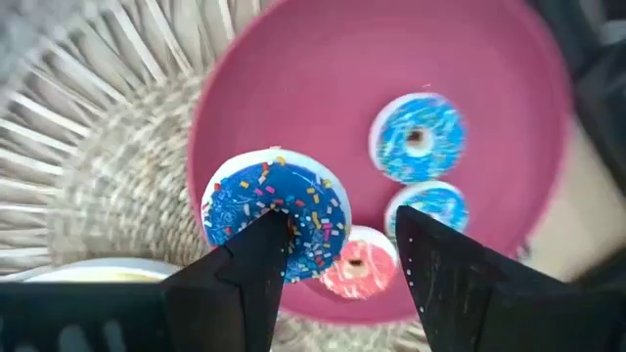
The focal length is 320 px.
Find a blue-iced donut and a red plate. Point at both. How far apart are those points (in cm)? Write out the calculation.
Blue-iced donut: pixel (418, 130), depth ≈ 16.2 cm
Red plate: pixel (331, 55), depth ≈ 15.4 cm
Gap across the image ≈ 5.7 cm
Depth gap = 16.2 - 15.4 = 0.8 cm
Straight-line distance = √(gap across the image² + depth gap²) = √(5.7² + 0.8²) = 5.8 cm
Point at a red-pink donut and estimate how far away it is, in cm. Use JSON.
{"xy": [357, 278], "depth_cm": 19.0}
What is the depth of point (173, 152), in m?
0.174
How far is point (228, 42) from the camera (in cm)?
15.8
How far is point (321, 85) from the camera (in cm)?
16.0
